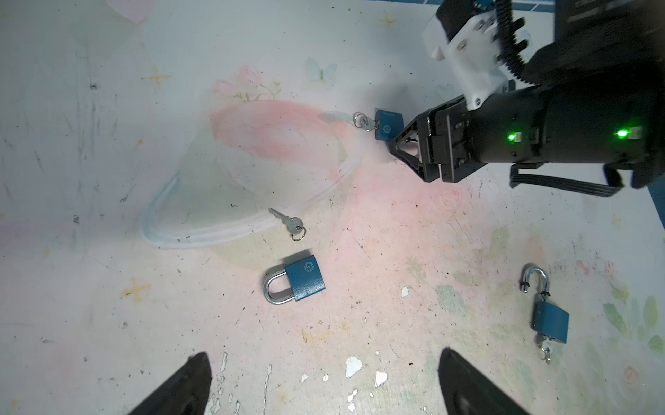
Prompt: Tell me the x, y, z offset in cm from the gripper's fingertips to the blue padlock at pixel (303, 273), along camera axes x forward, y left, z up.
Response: (15.3, 2.0, 0.5)

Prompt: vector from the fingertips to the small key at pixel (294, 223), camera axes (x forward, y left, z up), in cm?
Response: (17.4, 3.3, 5.3)

